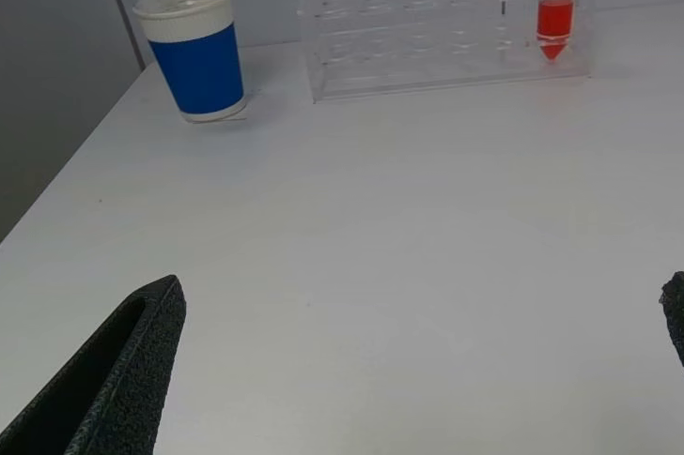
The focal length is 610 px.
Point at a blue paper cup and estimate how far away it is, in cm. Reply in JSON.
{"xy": [185, 15], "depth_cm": 45.8}
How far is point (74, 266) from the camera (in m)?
0.375
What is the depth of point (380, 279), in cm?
33.3
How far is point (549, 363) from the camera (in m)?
0.274
